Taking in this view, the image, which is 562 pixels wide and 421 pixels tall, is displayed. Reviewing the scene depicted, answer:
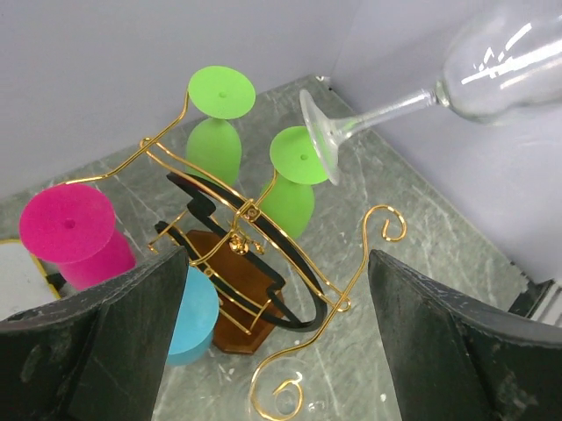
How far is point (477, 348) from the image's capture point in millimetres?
69

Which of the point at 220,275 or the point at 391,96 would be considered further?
the point at 391,96

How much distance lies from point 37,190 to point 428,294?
2.197 feet

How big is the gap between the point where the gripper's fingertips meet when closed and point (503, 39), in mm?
170

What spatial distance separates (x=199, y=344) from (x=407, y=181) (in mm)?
644

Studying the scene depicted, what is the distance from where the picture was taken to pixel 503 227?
755mm

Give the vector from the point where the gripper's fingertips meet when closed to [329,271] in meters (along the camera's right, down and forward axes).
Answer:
(0.089, 0.088, 0.480)

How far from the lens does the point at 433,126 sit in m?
0.768

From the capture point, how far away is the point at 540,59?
0.586ft

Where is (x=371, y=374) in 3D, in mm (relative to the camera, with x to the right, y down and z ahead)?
(149, 263, 553)

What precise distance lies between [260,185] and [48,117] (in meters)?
0.368

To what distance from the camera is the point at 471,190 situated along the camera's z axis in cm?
77.1

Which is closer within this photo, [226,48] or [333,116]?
[226,48]

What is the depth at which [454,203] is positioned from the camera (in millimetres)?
806

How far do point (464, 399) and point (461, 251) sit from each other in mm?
733

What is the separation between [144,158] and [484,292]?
2.365 ft

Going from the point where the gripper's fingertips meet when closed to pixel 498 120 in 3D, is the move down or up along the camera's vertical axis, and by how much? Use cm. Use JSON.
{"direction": "up", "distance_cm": 7.4}

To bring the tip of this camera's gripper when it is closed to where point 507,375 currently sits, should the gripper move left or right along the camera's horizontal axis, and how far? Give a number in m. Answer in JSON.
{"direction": "right", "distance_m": 0.039}

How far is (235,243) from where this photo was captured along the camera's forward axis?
39.1 cm

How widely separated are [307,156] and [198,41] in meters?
0.356

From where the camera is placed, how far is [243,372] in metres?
0.515

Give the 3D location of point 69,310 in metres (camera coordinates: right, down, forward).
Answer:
(-0.048, 0.022, 0.077)

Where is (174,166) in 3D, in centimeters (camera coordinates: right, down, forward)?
(-20.7, -9.1, 67.2)

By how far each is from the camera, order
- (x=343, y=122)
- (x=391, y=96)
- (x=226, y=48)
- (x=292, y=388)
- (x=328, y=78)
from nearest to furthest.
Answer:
(x=343, y=122) < (x=292, y=388) < (x=226, y=48) < (x=391, y=96) < (x=328, y=78)

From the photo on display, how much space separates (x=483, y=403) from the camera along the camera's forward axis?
66 mm

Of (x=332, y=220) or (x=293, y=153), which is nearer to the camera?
(x=293, y=153)

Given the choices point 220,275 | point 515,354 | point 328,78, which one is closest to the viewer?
point 515,354
